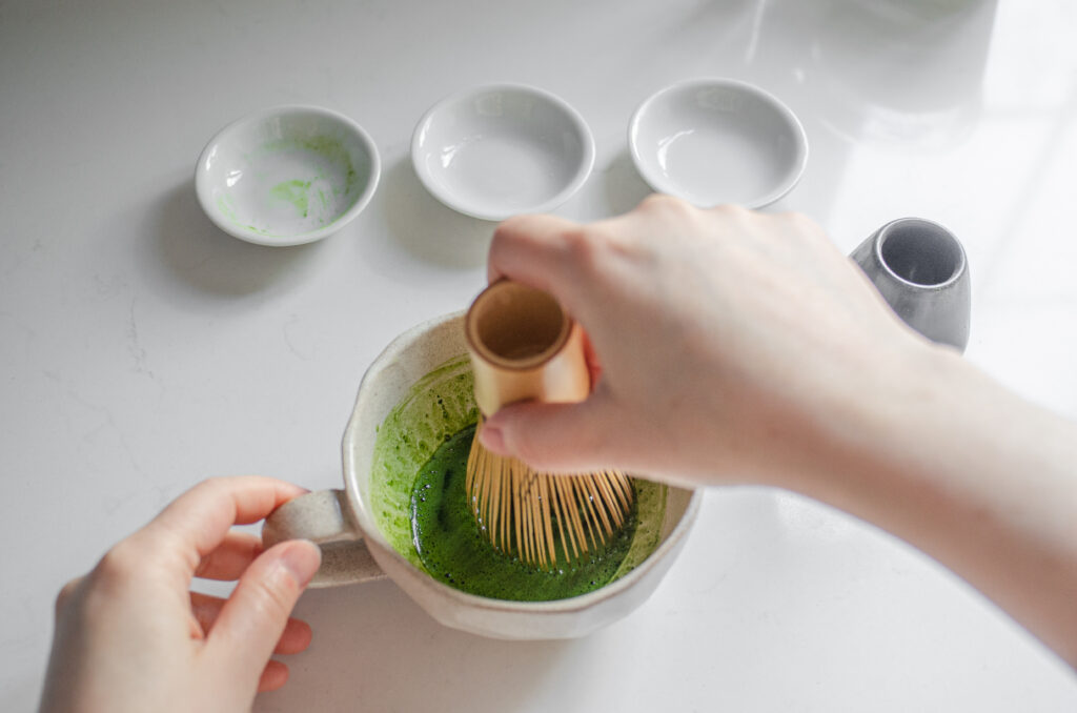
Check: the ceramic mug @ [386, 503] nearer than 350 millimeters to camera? no
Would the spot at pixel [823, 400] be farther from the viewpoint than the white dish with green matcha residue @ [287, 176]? no
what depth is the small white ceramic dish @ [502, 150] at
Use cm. 58.1 centimeters
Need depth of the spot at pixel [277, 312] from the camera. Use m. 0.528 meters
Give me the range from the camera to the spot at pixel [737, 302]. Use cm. 35.6 centimeters
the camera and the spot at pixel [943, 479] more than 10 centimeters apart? yes
